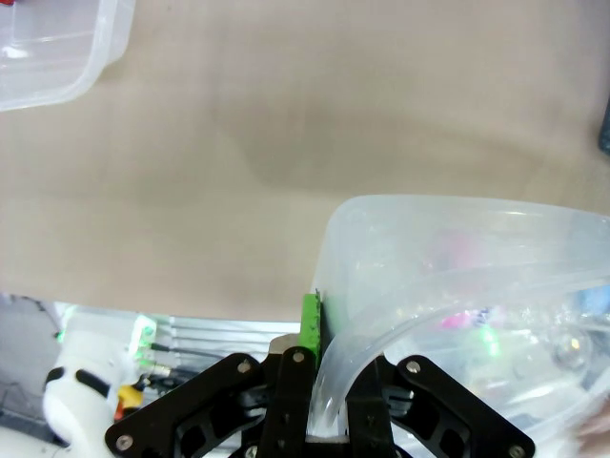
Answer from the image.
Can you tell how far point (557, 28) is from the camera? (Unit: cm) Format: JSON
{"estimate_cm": 26.1}
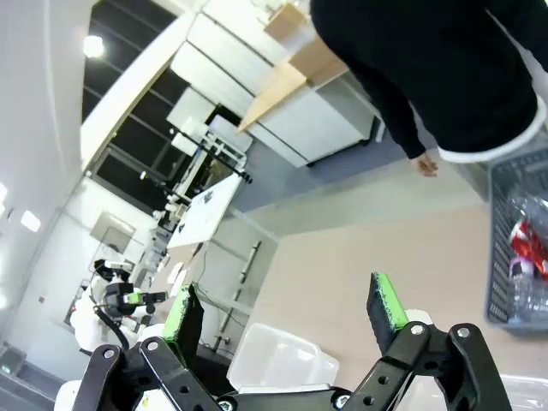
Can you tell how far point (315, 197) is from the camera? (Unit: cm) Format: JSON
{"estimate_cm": 283.1}
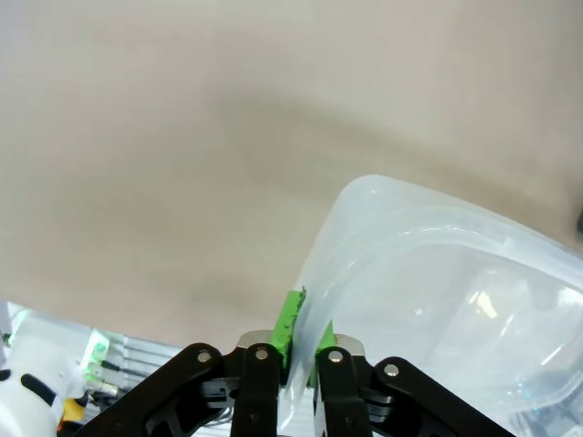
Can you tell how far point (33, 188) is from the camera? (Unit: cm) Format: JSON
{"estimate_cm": 30.9}
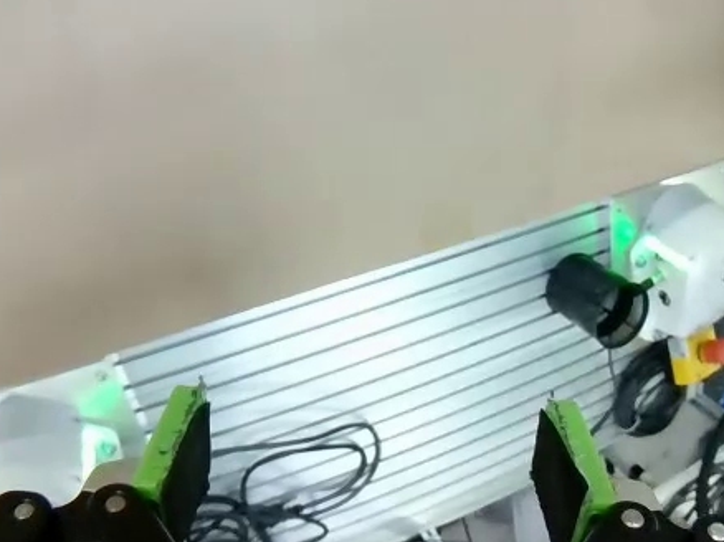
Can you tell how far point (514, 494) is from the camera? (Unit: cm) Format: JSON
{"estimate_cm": 83.5}
